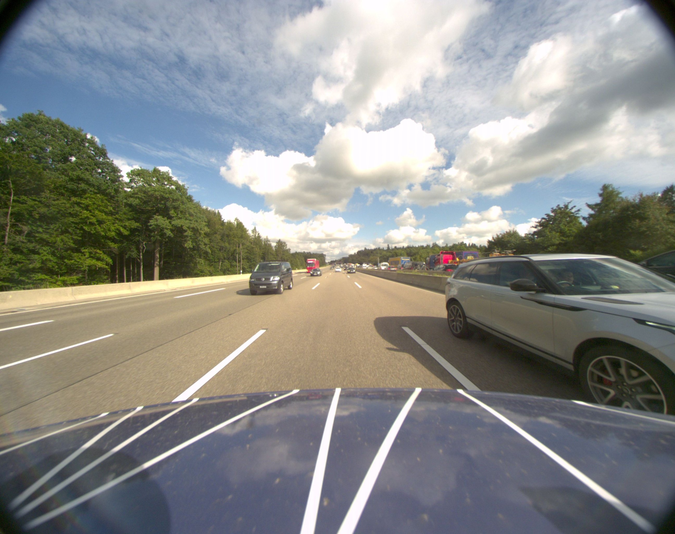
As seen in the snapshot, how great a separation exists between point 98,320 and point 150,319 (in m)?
1.88

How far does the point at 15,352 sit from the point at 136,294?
526 inches

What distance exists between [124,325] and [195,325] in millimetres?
2455

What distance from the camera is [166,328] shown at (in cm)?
708

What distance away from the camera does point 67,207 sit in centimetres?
3075

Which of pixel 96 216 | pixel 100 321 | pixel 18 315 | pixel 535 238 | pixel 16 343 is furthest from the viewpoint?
pixel 535 238

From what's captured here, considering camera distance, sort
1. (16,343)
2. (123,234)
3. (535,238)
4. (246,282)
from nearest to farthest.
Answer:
(16,343)
(246,282)
(535,238)
(123,234)

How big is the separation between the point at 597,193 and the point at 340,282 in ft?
175

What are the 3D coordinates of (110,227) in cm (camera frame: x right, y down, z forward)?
(-3367, -619, 3493)

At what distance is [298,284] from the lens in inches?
937

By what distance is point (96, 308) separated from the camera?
37.0 feet

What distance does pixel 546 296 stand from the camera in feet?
13.2

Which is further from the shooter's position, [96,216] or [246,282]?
[96,216]

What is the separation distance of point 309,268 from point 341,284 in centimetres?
4689

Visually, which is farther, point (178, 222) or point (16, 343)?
point (178, 222)

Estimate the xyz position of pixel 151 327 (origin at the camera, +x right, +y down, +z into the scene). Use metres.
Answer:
(-5.68, 1.76, 7.18)

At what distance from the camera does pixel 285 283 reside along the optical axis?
49.5ft

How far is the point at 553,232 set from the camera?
4005 cm

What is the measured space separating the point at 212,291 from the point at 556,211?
5455cm

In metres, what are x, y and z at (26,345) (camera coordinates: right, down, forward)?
(-7.49, 1.82, 5.68)

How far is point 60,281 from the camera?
32.3 meters

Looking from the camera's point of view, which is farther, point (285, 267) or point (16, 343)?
point (285, 267)

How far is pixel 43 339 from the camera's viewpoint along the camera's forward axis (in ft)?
20.3
